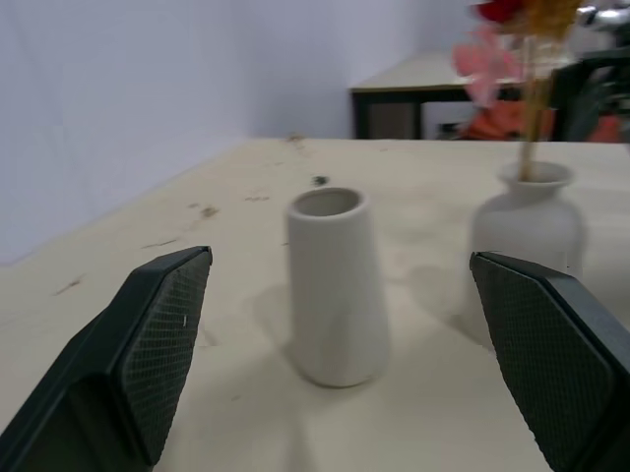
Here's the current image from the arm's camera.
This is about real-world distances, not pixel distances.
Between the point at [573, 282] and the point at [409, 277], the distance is twenty-eight centimetres.
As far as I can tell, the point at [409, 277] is thirty-five centimetres from the camera.
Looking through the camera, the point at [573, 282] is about seven centimetres away.
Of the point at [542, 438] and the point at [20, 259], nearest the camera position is the point at [542, 438].
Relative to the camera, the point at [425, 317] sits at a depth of thirty centimetres.
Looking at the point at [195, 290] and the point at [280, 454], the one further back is the point at [280, 454].
